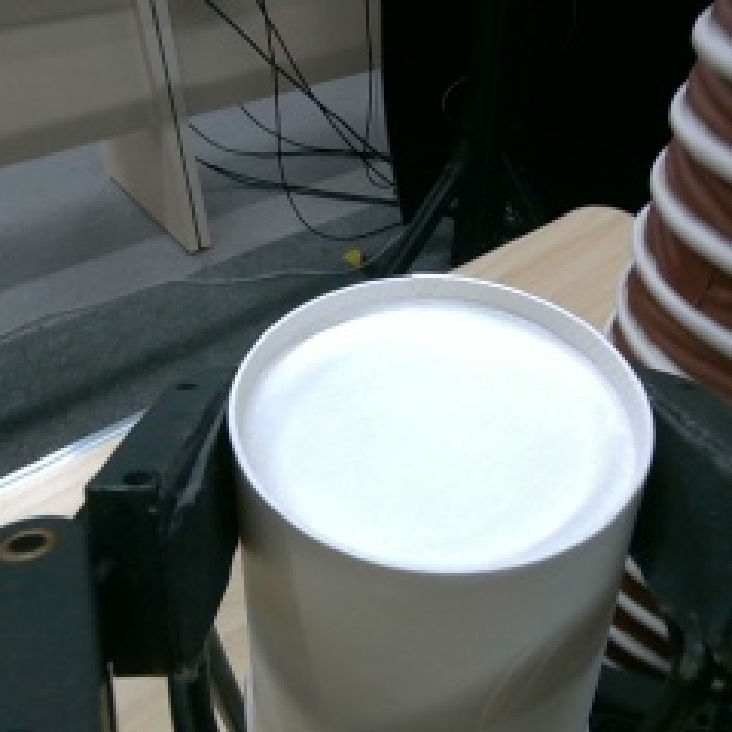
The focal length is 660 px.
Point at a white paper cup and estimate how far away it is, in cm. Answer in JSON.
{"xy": [440, 422], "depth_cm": 8.6}
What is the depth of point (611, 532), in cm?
7.6
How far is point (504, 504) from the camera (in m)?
0.078
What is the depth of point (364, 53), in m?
1.521
